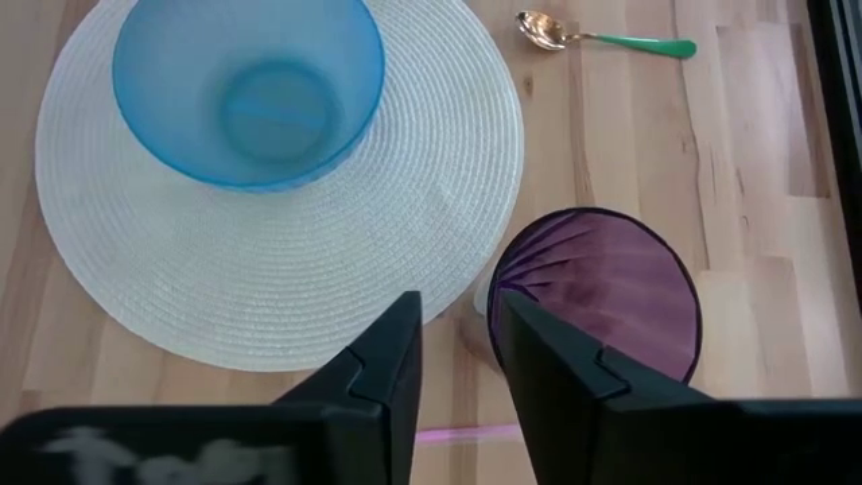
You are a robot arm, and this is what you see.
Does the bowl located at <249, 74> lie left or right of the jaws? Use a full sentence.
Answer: With the gripper as reference, the bowl located at <249, 74> sits to the left.
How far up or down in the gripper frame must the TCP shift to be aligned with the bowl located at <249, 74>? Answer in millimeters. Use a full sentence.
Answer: In the tool frame, the vertical correction needed to align with the bowl located at <249, 74> is 56 mm up.
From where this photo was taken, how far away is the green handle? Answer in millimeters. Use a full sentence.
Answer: From where the picture was taken, the green handle is about 392 mm away.
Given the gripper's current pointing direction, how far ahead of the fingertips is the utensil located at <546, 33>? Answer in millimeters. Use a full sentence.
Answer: Measured along the approach axis, the fingertips are short of the utensil located at <546, 33> by 314 mm.
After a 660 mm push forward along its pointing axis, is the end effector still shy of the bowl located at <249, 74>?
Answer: No
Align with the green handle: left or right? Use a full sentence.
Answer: In this image, the green handle sits on the gripper's right.
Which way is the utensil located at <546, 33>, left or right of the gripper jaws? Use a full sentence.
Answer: Relative to my fingers, the utensil located at <546, 33> is on my right.
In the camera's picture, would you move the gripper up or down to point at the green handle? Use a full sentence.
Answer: For the fingers to point right at the green handle, the wrist-cam view says move up.
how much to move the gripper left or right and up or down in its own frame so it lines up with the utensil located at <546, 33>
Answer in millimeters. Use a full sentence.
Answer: In gripper coordinates, pointing the fingers straight at the utensil located at <546, 33> calls for a shift of 89 mm to the right and 89 mm up.
